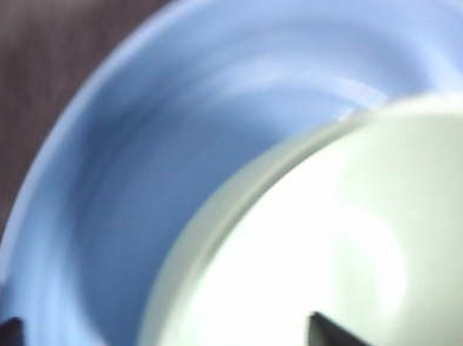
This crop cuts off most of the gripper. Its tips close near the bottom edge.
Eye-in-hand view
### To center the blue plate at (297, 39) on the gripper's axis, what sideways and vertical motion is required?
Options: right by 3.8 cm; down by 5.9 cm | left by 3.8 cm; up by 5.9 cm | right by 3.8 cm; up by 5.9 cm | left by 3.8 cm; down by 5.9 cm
right by 3.8 cm; up by 5.9 cm

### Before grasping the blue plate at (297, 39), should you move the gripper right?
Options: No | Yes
Yes

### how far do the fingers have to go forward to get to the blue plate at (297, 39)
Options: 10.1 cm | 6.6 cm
6.6 cm

